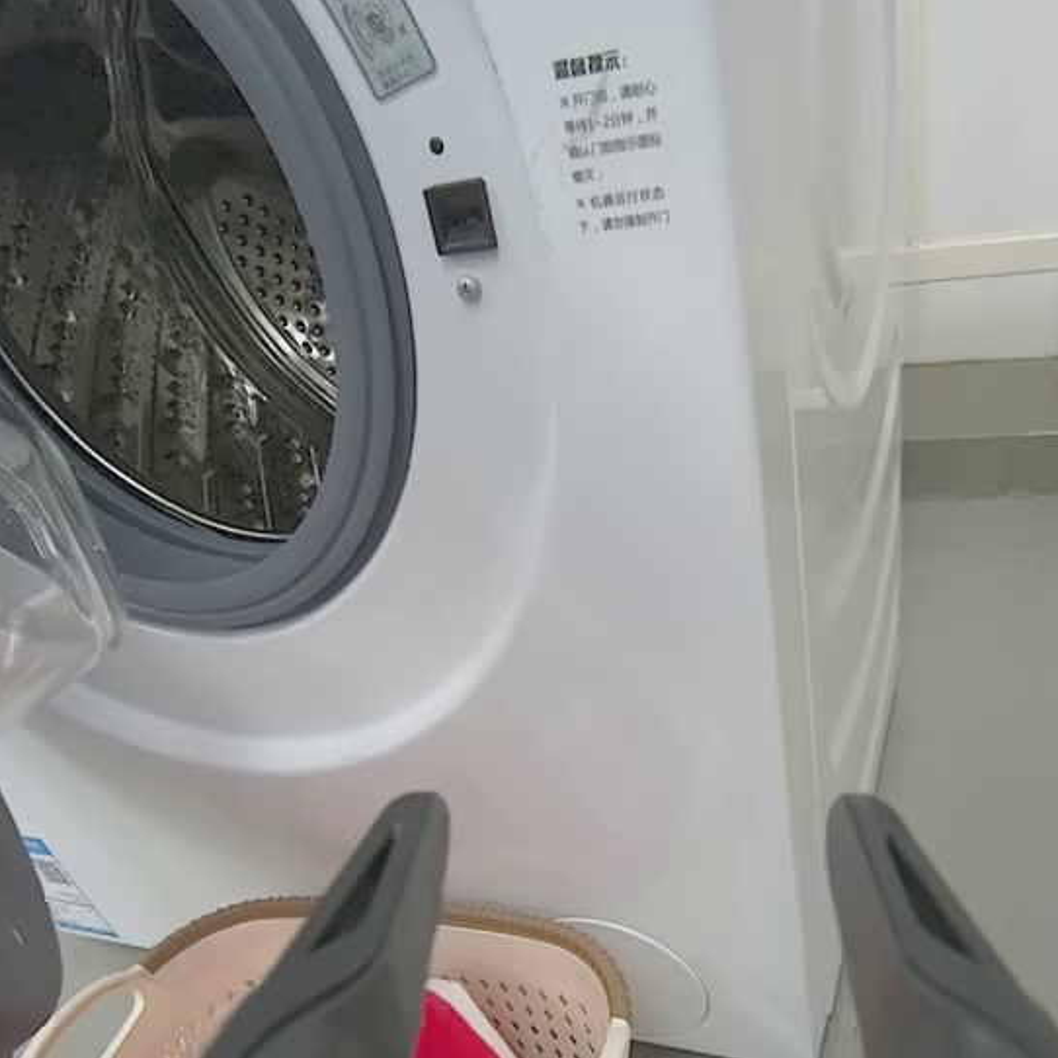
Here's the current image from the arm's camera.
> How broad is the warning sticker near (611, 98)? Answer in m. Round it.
0.03m
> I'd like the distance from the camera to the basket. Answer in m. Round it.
0.48m
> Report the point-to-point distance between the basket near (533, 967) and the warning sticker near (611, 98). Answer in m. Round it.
0.38m
